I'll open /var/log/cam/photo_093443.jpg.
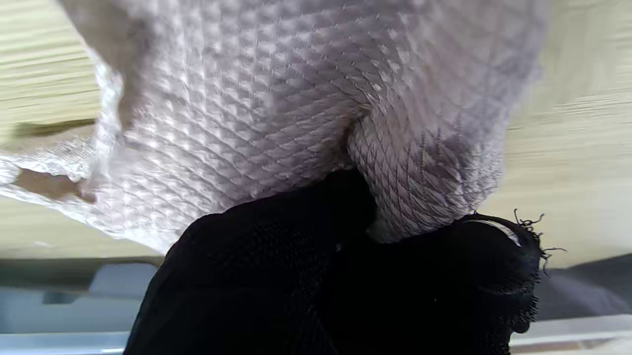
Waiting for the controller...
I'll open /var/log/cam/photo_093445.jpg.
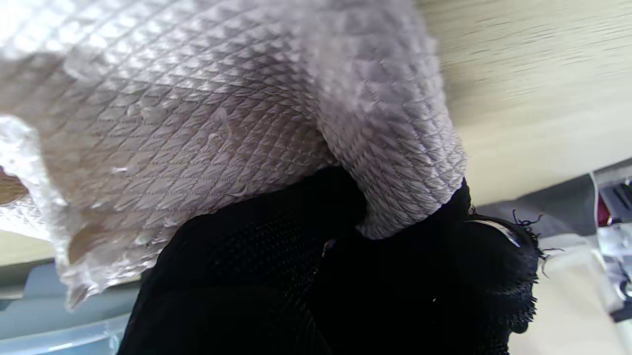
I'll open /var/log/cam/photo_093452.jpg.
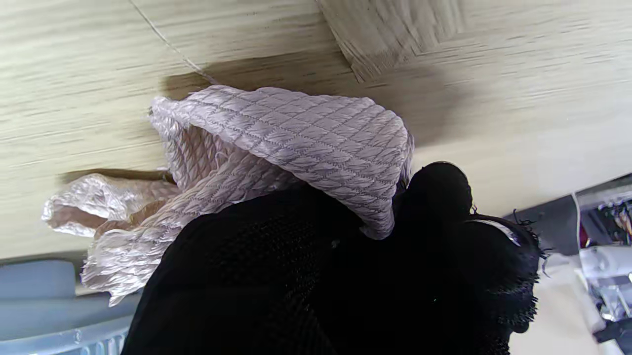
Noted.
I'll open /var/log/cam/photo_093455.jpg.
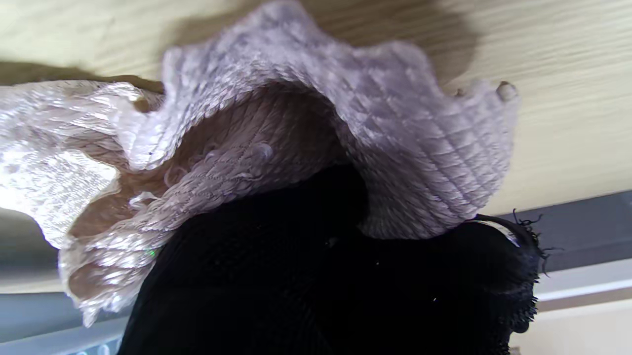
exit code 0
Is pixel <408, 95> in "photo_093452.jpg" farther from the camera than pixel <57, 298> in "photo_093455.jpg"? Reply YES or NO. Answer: NO
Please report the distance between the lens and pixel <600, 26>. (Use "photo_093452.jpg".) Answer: Approximately 78 millimetres
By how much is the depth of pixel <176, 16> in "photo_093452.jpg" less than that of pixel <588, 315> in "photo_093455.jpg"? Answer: 290 millimetres
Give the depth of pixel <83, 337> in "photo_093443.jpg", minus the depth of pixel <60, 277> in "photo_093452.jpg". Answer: -29 millimetres
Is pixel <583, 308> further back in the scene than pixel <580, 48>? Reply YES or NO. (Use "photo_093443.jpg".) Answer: YES
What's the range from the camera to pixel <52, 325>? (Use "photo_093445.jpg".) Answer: Approximately 195 millimetres
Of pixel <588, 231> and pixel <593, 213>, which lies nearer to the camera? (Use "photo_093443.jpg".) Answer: Pixel <593, 213>
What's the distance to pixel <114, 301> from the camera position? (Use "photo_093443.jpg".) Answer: Approximately 213 millimetres
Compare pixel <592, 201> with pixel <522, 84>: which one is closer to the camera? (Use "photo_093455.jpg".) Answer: Pixel <522, 84>
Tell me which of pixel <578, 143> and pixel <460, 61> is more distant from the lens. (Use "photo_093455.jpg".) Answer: Pixel <578, 143>
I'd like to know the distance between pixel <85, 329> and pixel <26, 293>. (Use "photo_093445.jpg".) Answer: Approximately 65 millimetres
